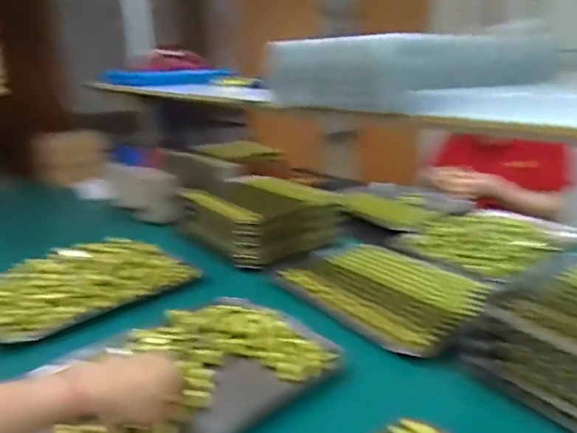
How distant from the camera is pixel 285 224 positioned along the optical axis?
1.091m

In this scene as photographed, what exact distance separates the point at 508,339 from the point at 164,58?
121.8 cm

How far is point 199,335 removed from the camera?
72.4 cm

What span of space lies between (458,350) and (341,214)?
56.3 centimetres

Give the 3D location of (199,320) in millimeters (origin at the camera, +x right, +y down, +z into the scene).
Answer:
(-142, 166, 747)

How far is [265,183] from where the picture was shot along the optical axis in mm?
1273

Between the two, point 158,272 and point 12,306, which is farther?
point 158,272

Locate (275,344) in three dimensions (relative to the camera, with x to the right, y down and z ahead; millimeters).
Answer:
(-19, 186, 680)

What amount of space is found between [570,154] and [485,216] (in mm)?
490

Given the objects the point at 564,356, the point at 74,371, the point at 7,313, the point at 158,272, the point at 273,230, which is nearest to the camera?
the point at 74,371

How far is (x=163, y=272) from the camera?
94.2 cm

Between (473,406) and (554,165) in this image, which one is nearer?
(473,406)

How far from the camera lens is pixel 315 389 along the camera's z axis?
603 mm

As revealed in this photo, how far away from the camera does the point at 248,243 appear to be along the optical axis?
42.21 inches

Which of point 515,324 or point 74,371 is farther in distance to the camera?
point 515,324

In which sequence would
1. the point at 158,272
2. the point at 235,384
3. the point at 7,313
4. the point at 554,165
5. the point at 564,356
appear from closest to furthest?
the point at 564,356 < the point at 235,384 < the point at 7,313 < the point at 158,272 < the point at 554,165

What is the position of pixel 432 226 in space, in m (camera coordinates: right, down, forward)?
(0.334, 0.023, 1.090)

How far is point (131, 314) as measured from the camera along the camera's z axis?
806 millimetres

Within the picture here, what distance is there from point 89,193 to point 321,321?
124.7 centimetres

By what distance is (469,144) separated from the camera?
139.0 centimetres

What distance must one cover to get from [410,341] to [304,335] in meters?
0.156

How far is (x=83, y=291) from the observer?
828 mm

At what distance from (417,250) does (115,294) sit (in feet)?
2.090
